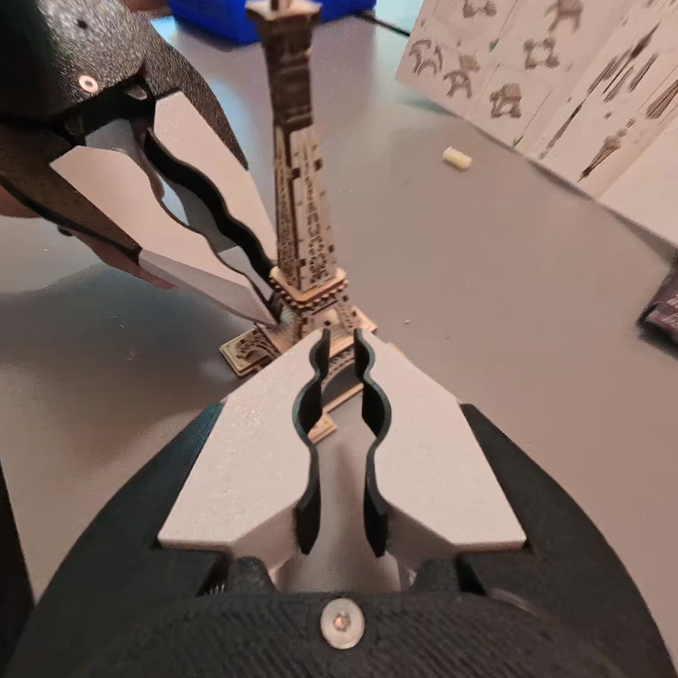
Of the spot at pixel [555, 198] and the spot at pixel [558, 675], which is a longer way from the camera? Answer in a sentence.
My answer is the spot at pixel [555, 198].
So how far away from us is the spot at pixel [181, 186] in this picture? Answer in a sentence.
Its depth is about 7.4 inches.
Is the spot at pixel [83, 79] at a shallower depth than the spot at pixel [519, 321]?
Yes.
